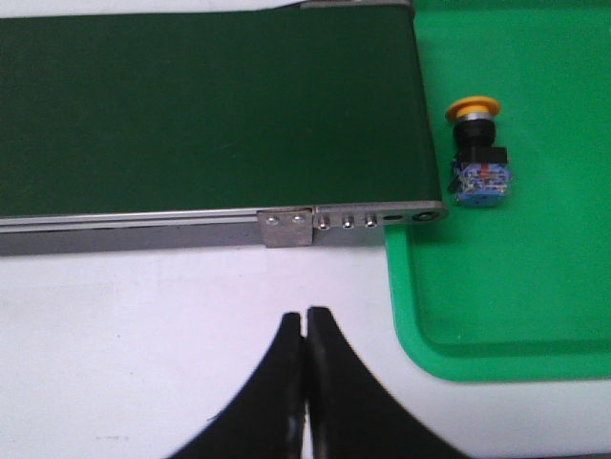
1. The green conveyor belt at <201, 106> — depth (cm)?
29 cm.
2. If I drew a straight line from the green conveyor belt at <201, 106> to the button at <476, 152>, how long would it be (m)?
0.19 m.
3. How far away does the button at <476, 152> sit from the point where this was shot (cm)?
33 cm.
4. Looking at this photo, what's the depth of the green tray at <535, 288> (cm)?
32 cm.
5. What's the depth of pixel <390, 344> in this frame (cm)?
31 cm.
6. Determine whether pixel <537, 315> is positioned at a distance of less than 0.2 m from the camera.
Nope.
